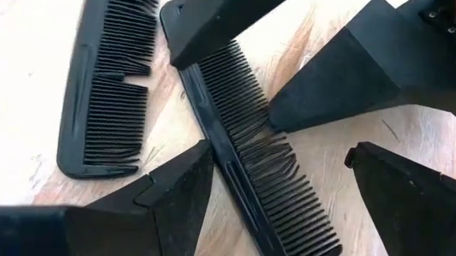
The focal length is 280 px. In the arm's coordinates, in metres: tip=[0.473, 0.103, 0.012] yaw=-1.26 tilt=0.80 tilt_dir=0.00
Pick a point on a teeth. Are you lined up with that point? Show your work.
Teeth: at (263, 140)
Spot straight below the gripper: (273, 155)
Error right in the picture ≈ -0.004 m
Error up in the picture ≈ 0.006 m
Picture right, in the arm's axes = (cos(yaw), sin(yaw)) = (cos(-1.26), sin(-1.26)) = (0.306, -0.952)
Picture up, in the arm's axes = (-sin(yaw), cos(yaw)) = (0.952, 0.306)
Move = error right * picture right + error up * picture up = -0.004 * (0.306, -0.952) + 0.006 * (0.952, 0.306) = (0.004, 0.006) m
Target = tip + move = (0.473, 0.103) + (0.004, 0.006) = (0.477, 0.109) m
Length of the move = sqrt(0.004^2 + 0.006^2) = 0.007 m
Lined up (within 0.02 m)? 0.007 < 0.02, so yes
